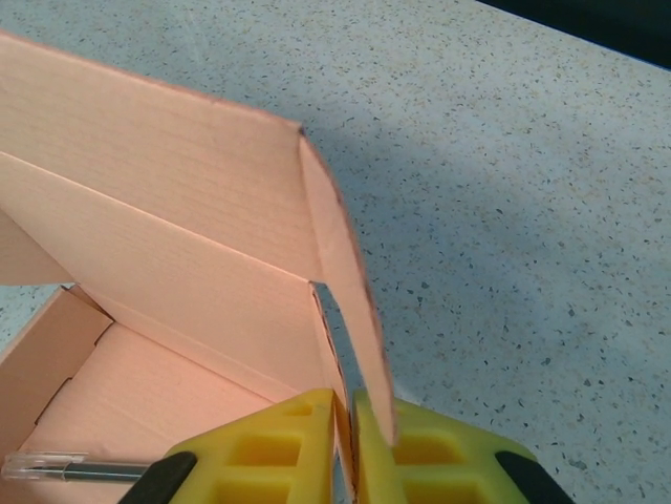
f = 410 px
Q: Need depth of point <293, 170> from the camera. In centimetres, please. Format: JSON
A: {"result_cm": 6.2}
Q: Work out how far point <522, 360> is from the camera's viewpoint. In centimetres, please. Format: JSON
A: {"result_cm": 20.7}
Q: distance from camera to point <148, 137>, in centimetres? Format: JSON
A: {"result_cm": 7.4}
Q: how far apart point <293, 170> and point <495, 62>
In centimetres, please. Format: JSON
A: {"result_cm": 31.8}
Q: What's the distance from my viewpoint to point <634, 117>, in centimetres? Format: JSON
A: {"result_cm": 28.0}
